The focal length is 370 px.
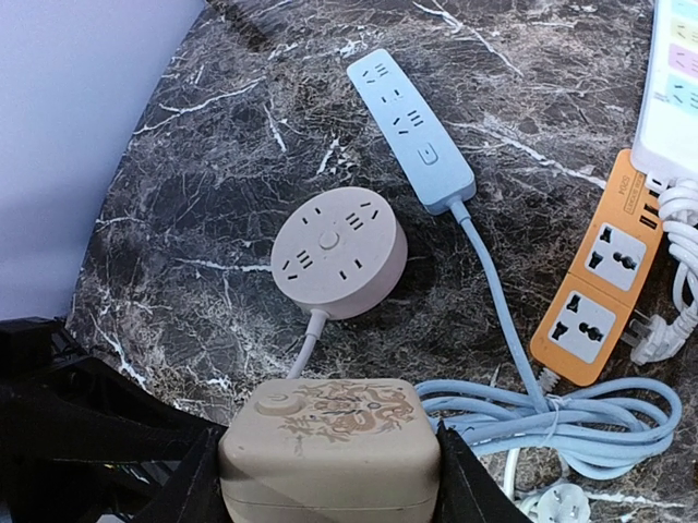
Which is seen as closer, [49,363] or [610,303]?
[49,363]

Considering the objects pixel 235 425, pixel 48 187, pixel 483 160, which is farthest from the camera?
pixel 48 187

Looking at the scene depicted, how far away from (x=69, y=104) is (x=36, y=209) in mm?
181

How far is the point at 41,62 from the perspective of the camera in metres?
0.401

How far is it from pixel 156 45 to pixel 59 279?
0.467m

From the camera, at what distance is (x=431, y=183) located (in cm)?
25.9

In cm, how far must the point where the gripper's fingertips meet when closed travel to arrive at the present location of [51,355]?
11.7

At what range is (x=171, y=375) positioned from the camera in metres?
0.361

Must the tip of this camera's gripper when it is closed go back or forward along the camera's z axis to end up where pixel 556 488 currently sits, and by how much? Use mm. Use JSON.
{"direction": "back", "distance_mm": 44}

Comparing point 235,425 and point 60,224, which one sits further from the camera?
point 60,224

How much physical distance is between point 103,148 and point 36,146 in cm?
12.4

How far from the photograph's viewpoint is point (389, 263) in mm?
245

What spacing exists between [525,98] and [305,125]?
0.699ft

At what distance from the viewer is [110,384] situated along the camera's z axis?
0.125 metres

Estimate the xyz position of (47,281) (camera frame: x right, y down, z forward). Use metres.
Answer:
(-0.484, 0.031, 0.490)

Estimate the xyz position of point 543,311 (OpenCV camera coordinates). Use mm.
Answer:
(139, 33, 227)

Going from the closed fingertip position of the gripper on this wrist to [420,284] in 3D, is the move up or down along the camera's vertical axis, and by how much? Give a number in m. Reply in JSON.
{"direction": "up", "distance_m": 0.036}

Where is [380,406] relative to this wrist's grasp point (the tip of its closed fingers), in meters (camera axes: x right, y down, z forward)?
(0.011, -0.011, 0.006)

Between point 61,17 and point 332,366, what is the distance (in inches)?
26.37

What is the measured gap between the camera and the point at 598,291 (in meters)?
0.188

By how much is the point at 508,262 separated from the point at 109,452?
0.253 metres

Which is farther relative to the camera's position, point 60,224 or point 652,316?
point 60,224

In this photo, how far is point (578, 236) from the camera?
22.6 cm

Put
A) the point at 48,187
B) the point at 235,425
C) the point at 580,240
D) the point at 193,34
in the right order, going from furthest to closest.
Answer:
1. the point at 193,34
2. the point at 48,187
3. the point at 580,240
4. the point at 235,425

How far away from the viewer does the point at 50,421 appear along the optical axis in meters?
0.082

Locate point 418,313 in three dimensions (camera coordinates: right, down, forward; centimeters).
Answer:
(5.8, 3.7, 26.7)

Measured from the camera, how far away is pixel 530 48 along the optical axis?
0.898 feet
